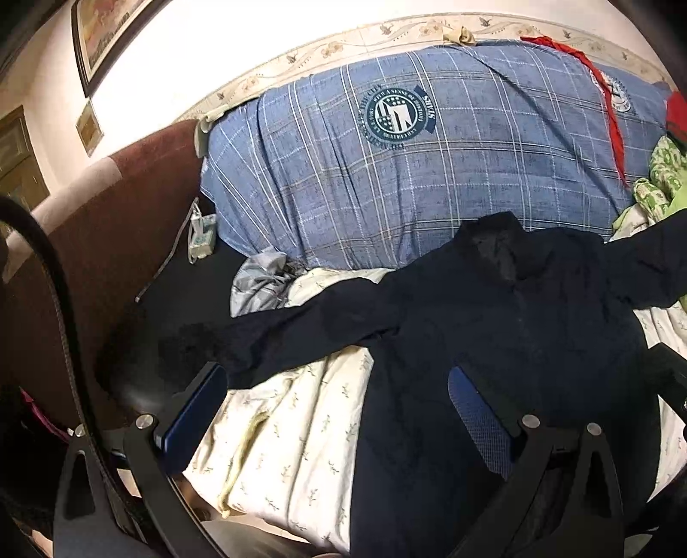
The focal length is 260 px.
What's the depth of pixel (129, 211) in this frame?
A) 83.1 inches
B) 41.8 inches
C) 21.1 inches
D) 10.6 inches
C)
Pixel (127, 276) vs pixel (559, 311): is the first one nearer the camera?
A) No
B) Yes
A)
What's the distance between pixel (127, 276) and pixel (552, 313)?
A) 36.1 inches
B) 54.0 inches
A)
